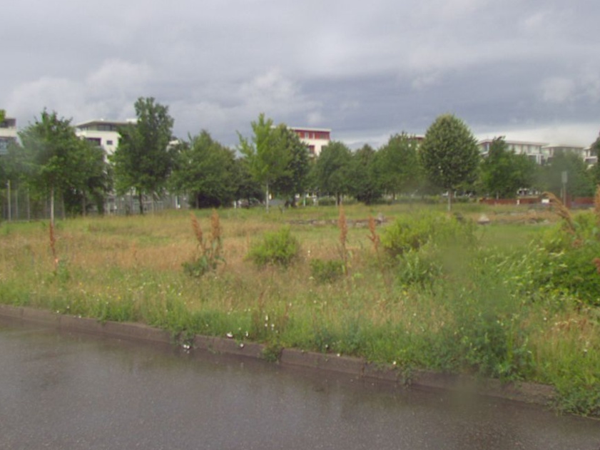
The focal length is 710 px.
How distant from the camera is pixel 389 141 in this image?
68.8m

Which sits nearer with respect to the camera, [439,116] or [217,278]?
[217,278]

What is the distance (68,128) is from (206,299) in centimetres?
2217

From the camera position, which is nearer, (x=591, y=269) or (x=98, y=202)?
(x=591, y=269)

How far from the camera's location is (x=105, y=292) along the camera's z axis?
10.5 meters

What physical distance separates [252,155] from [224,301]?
3700 cm

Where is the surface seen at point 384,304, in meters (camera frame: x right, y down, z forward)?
(0.84, 0.78, 7.25)

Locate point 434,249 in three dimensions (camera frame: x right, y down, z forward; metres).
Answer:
(2.02, 0.36, 10.90)

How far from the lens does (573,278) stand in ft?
26.0

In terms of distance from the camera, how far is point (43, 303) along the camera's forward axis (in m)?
10.4

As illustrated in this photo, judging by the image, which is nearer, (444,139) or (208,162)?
(444,139)

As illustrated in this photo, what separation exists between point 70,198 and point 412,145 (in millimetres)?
35234

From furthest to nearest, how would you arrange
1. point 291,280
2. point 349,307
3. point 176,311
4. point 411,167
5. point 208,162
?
point 208,162, point 411,167, point 291,280, point 176,311, point 349,307

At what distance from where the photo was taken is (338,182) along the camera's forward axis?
7721cm

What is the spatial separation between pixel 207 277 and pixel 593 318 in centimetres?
634

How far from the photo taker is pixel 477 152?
5455 centimetres

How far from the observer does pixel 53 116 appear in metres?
29.5

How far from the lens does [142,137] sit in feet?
172

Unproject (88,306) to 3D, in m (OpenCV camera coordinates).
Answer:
(-2.96, 1.10, 9.86)

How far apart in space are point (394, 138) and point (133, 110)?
27.4 meters

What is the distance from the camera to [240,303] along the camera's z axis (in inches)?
360

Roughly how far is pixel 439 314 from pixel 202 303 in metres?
3.33

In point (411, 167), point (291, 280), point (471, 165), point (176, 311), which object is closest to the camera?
point (176, 311)
